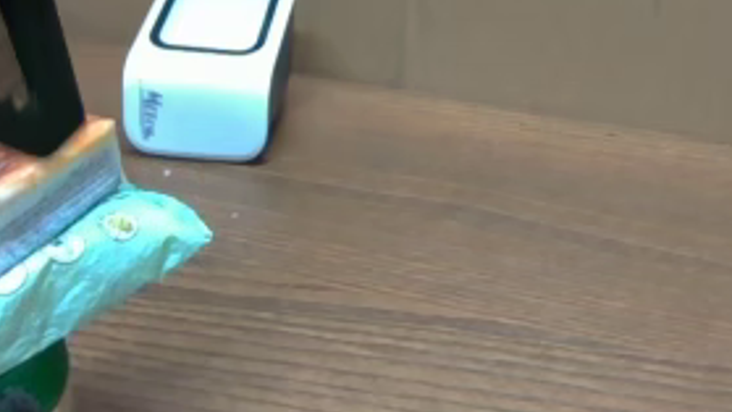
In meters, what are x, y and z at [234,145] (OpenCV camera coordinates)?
(-0.078, -0.038, 0.527)

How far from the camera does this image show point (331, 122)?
23.17 inches

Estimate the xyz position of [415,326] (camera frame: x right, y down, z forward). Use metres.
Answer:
(0.024, 0.055, 0.402)

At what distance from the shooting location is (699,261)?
456 mm

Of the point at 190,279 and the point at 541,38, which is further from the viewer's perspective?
the point at 541,38

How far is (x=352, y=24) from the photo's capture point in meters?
0.635

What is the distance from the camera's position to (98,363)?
0.378m

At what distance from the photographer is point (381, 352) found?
15.19 inches

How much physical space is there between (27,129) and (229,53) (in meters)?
0.329

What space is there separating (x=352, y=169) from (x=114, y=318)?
18.3 centimetres

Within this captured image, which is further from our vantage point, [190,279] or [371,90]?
[371,90]

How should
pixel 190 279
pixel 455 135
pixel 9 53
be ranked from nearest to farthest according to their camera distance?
pixel 9 53
pixel 190 279
pixel 455 135

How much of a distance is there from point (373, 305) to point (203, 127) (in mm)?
174

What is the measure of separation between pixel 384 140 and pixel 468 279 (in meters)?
0.159

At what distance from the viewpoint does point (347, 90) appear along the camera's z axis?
640 mm

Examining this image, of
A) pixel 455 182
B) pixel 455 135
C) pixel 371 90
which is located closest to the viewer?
pixel 455 182

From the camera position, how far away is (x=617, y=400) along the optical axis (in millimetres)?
363

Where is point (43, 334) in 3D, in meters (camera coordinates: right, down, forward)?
(-0.092, 0.036, 0.258)

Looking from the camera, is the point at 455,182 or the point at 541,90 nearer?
the point at 455,182

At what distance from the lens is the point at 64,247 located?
260mm

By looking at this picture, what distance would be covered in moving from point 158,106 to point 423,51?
0.676ft

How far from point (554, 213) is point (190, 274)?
207mm

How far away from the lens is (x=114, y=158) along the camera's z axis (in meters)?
0.280
